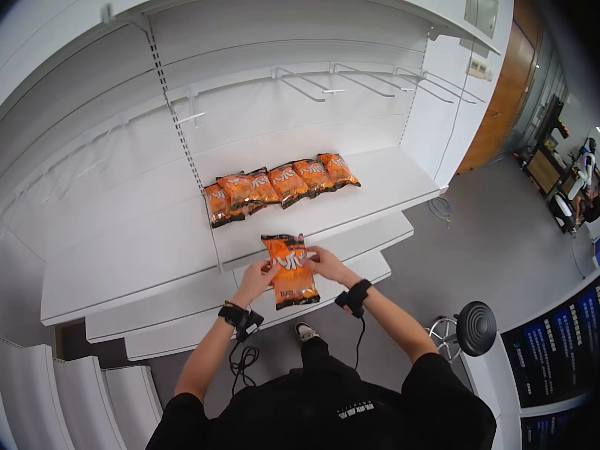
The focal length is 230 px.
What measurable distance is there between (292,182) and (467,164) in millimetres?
1931

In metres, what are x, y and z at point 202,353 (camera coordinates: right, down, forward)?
(-0.167, 0.225, 0.333)

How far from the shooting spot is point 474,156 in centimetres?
162.6

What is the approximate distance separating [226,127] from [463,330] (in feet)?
4.108

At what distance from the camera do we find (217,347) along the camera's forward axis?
1.161 ft

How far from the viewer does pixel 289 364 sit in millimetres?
1036

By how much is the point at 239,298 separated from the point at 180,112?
486 millimetres

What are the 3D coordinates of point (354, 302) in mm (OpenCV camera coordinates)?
(117, 162, 456)

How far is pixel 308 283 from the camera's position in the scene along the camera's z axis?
1.718 feet

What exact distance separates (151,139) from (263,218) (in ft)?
1.351

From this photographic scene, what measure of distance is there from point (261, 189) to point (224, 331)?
456 mm

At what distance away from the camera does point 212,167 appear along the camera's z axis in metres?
0.689

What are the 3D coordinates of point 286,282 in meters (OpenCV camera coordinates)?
(-0.030, 0.132, 0.517)

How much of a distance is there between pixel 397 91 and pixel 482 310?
3.436 feet

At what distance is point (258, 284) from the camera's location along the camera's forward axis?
1.488 feet

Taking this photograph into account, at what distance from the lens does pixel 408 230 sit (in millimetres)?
1020

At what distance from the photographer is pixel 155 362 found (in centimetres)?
101.6

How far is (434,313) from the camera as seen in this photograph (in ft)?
4.072
